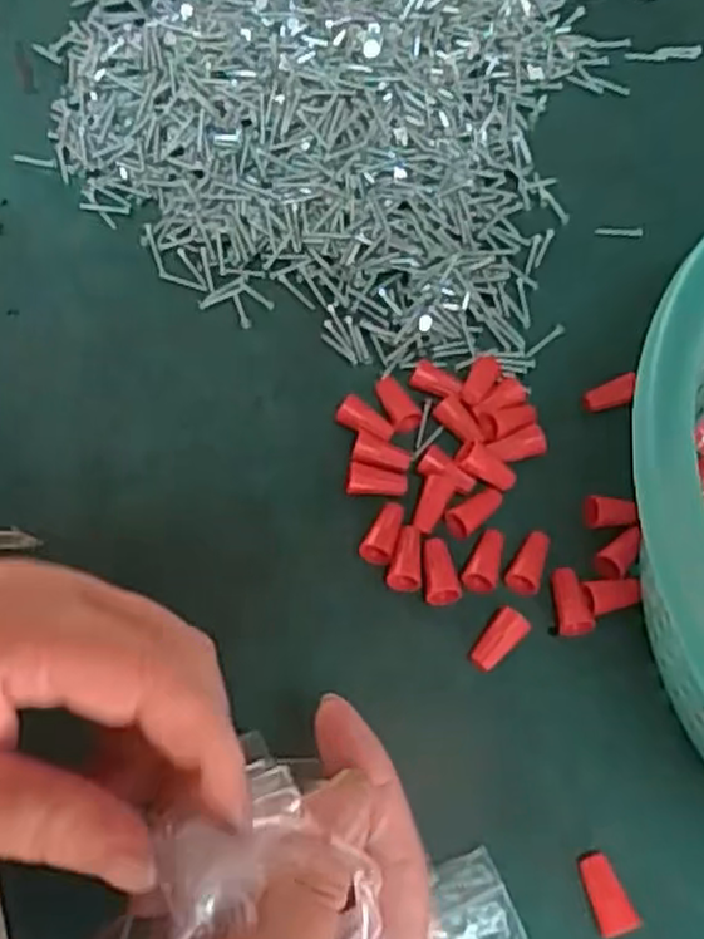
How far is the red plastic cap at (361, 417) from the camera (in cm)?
36.1
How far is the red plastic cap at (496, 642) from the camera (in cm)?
32.4
